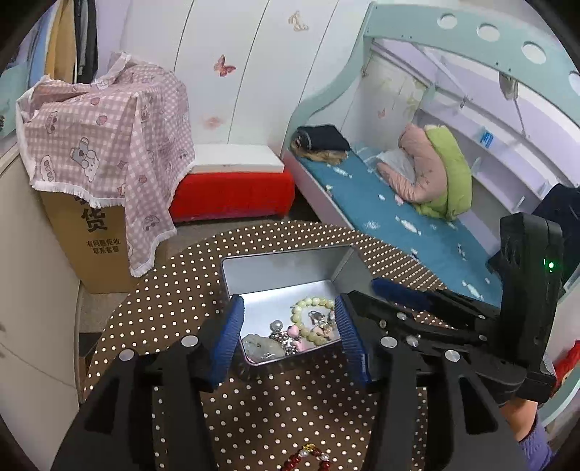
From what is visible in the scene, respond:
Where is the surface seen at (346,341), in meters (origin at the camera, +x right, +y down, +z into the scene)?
(0.025, 0.045, 0.095)

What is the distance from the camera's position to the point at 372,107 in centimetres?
144.2

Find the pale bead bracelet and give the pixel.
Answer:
(308,308)

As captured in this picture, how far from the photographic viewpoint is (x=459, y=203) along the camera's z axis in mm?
1161

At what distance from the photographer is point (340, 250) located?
0.24 m

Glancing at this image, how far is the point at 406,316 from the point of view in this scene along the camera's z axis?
126 millimetres

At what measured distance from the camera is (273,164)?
121.4 cm

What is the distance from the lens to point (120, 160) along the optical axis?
1.436 feet

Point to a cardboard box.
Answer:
(91, 246)

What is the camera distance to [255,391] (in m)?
0.17

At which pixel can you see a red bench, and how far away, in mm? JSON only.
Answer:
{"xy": [232, 196], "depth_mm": 1167}

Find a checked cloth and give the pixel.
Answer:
(105,145)

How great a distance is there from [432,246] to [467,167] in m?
0.73

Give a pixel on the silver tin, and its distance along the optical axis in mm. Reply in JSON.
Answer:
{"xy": [276, 270], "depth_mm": 224}

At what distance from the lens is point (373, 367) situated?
0.222 ft

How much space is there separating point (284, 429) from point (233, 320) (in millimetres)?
140

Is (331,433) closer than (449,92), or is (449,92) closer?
(331,433)

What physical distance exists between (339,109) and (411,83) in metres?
0.78

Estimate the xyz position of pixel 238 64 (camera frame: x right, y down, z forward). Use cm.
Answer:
(-29.9, -100.7, 94.2)

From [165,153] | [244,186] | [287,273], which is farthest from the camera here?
[244,186]

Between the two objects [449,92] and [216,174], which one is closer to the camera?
[216,174]

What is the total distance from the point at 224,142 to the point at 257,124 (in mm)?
241
